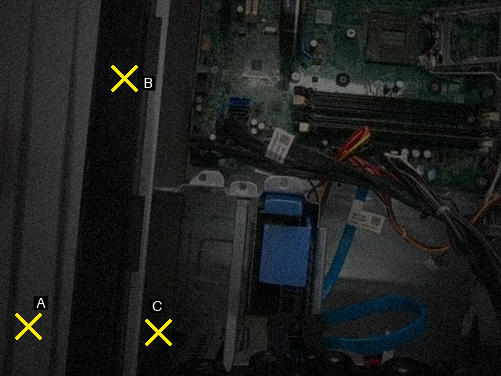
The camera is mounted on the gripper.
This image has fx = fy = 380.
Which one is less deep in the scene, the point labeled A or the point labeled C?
the point labeled C
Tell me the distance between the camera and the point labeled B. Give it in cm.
around 15.8 cm
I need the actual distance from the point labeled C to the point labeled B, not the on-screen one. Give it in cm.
around 17.6 cm
